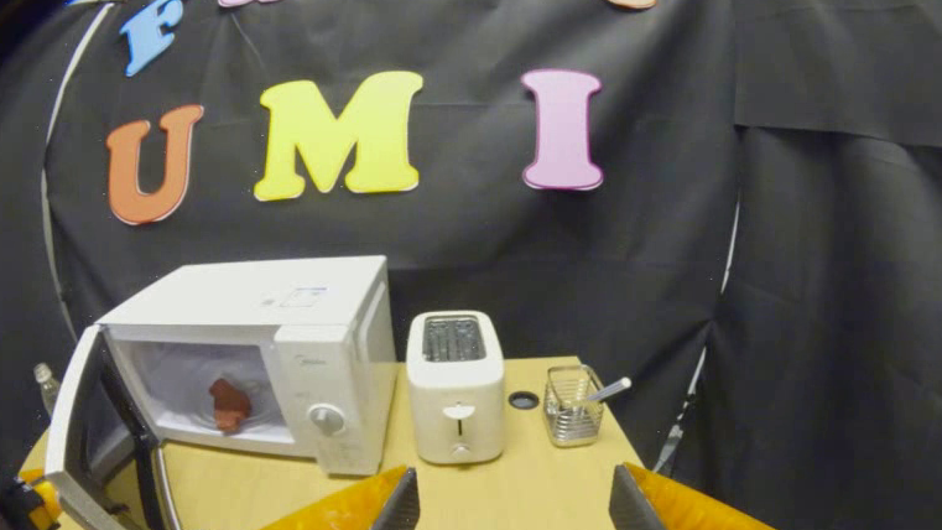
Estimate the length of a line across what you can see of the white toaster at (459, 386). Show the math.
Real size ≈ 12.1 cm
Endpoints: (408, 389), (504, 385)
Size in the image = √((504 - 408)² + (389 - 385)²) = 96 px
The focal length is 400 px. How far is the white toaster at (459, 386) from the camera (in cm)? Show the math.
Distance = focal length · real size / size in the image = 400 · 12.1 / 96 = 50.4 cm
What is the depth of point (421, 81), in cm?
68.5
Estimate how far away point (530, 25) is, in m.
0.65
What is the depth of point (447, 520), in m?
0.43
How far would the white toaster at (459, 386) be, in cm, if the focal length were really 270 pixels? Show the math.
Distance = focal length · real size / size in the image = 270 · 12.1 / 96 = 34.0 cm
